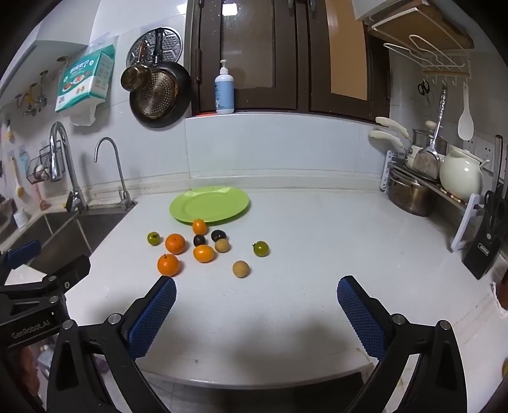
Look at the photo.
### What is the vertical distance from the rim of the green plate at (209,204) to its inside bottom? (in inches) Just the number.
0.6

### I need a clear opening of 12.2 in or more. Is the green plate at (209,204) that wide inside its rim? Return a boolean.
False

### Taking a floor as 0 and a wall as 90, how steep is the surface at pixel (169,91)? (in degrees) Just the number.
87

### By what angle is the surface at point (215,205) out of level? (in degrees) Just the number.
1

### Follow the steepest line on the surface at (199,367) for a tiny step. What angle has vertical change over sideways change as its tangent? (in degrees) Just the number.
0

